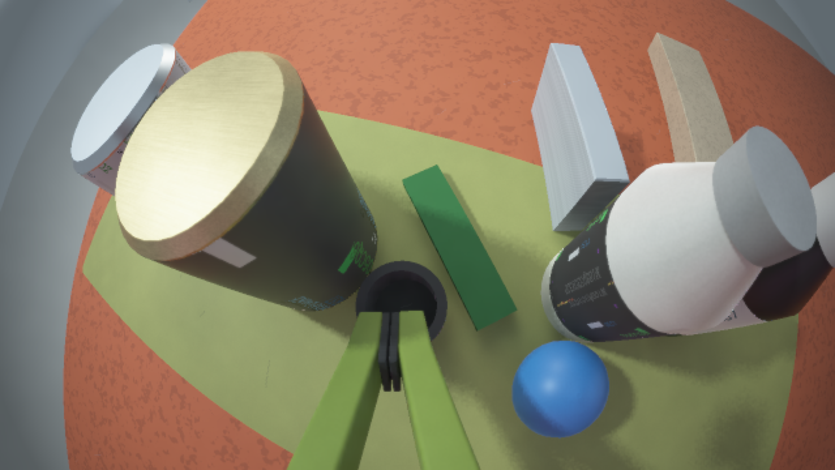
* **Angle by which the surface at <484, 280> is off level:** 0 degrees
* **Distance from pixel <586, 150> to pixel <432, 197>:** 8.3 cm
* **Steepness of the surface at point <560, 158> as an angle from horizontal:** 90 degrees
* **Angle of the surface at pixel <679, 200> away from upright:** 29 degrees
